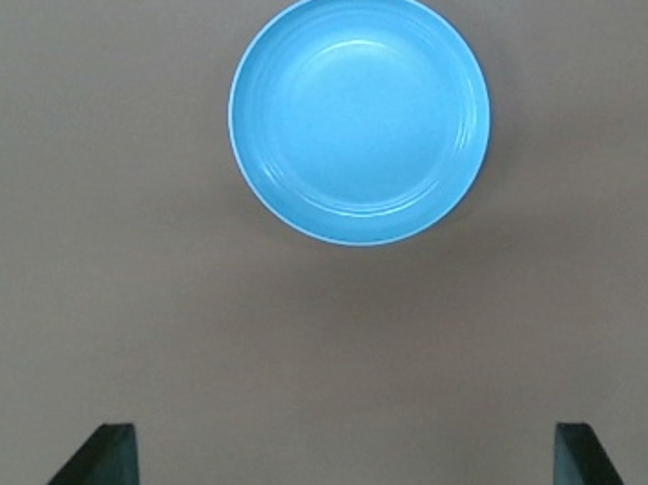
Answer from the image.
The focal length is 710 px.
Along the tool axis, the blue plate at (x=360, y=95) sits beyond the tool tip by 39 centimetres.
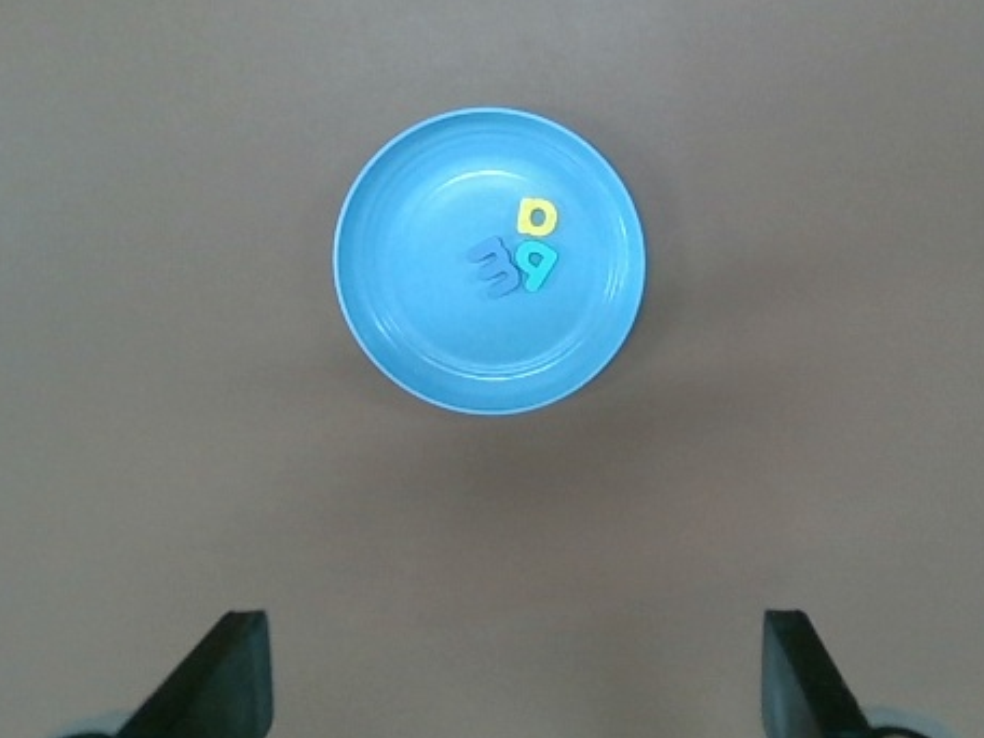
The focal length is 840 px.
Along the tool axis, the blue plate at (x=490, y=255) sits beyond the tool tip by 39 centimetres.
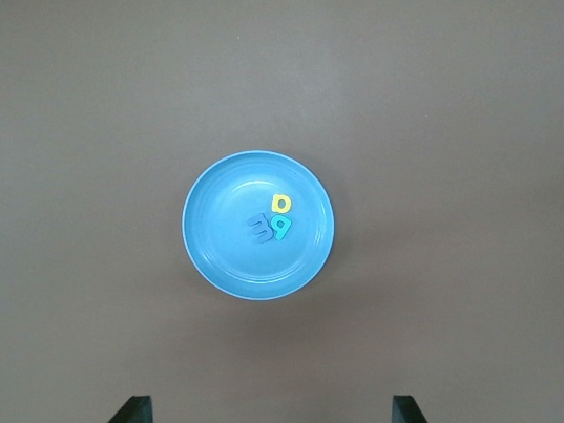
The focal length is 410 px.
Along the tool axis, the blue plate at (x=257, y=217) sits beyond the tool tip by 39 centimetres.
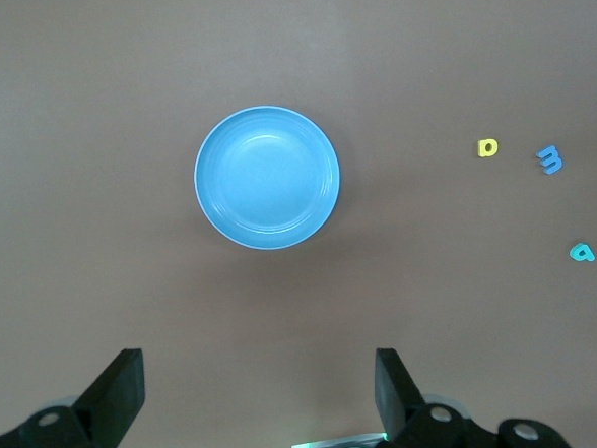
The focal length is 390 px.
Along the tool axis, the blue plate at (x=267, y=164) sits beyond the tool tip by 39 centimetres.
